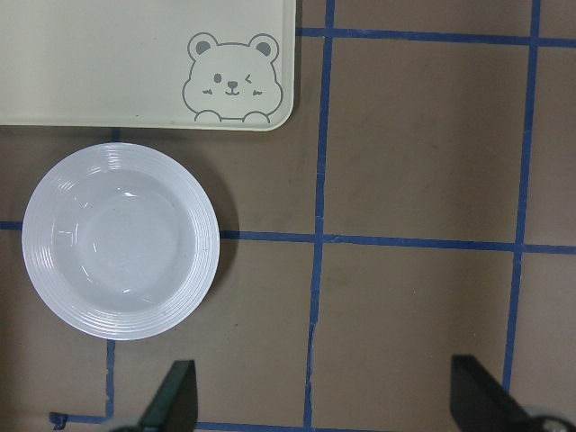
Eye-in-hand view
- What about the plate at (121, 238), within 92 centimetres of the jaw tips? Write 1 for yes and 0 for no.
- 1
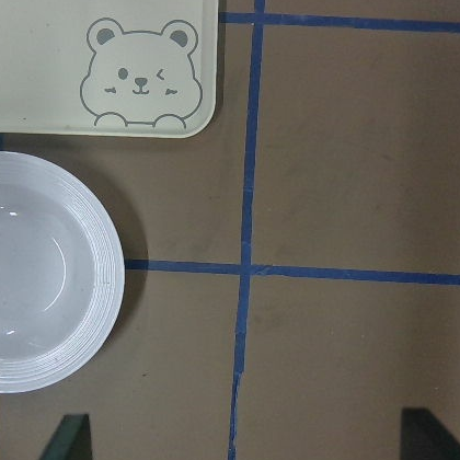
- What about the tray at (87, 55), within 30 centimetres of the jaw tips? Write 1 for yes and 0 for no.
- 0
